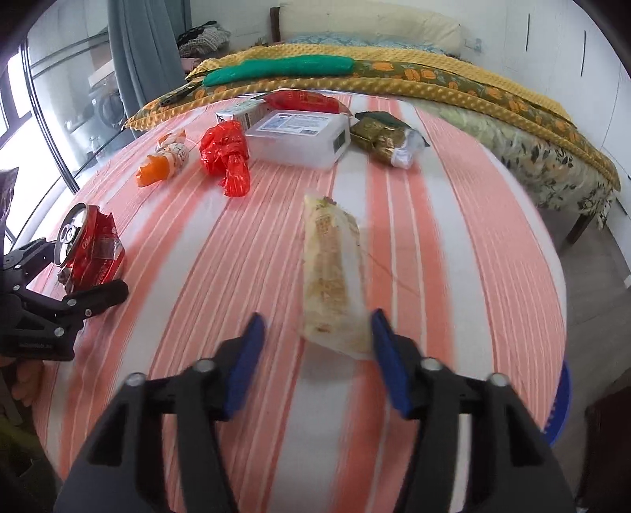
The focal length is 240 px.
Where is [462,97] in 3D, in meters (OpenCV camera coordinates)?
(0.346, -0.382, 0.393)

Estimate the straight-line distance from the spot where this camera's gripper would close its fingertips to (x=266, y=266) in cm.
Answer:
4.9

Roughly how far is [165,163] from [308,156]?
0.149 meters

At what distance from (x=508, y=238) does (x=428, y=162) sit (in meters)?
0.115

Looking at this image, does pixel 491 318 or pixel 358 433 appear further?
pixel 491 318

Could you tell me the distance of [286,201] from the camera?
7.26 inches

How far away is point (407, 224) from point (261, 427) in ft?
0.514

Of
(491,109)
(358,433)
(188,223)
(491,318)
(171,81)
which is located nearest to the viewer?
(358,433)

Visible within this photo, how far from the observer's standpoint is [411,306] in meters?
0.127

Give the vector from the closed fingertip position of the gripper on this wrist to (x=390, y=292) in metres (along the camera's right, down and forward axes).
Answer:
(0.042, -0.019, 0.005)

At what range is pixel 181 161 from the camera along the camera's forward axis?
0.741 ft

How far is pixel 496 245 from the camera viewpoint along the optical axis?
0.493ft

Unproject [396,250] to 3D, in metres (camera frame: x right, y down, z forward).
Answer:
(0.053, -0.007, 0.151)

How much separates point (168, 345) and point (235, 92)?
517 millimetres

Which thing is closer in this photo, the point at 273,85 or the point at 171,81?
the point at 273,85

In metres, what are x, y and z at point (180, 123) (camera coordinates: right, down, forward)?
(-0.253, -0.257, 0.351)

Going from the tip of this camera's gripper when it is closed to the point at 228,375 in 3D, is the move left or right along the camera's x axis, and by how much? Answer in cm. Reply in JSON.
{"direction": "left", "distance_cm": 3.0}

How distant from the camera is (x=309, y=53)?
2.091 feet

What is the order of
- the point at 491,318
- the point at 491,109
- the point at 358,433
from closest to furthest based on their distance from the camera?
the point at 358,433 → the point at 491,318 → the point at 491,109

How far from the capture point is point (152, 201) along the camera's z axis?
7.98 inches

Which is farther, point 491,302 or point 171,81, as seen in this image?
point 171,81

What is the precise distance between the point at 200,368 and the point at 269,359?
0.047 meters

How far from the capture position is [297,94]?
0.239 metres

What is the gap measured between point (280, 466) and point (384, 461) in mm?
48

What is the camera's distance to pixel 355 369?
0.358ft

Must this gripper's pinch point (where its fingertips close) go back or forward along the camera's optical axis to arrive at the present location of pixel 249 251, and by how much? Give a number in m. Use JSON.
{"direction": "forward", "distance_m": 0.027}

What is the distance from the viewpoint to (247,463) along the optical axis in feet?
0.266
